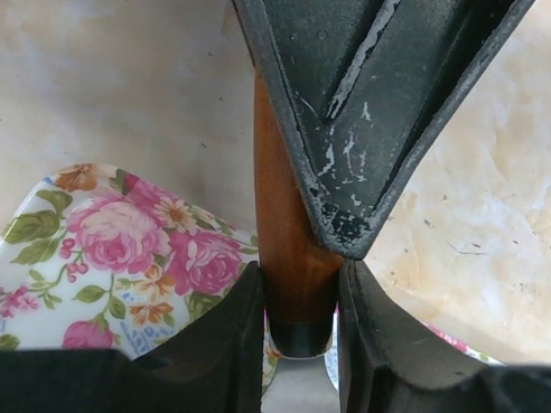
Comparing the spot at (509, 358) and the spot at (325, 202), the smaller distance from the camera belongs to the spot at (325, 202).
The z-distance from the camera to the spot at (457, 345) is 177 millimeters.
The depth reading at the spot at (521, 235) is 201 millimeters.
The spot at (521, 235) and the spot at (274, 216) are 131 millimeters apart.
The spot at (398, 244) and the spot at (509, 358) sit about 68 millimeters from each other.
